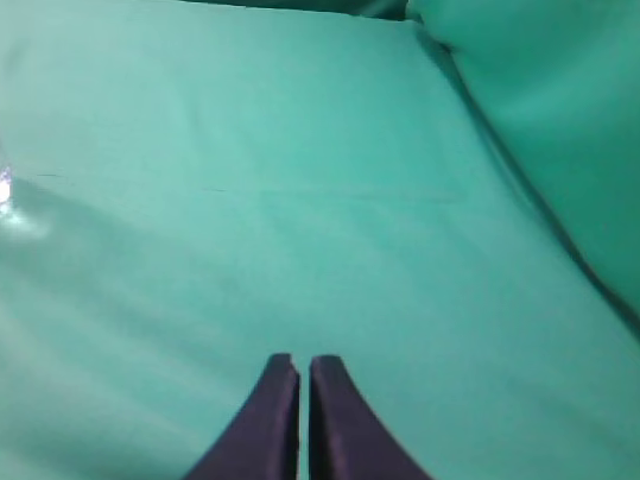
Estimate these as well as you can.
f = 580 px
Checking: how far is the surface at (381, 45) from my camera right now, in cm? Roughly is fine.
About 58 centimeters from the camera.
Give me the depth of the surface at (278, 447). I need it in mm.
Close to 82 millimeters.
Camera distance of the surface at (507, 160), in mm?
I'd say 439 millimeters.
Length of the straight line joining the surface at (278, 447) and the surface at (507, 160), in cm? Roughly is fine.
Somewhere around 40 centimeters.
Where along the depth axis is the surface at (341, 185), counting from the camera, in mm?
That's 394 millimeters.
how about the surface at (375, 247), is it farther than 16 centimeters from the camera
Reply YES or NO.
YES.
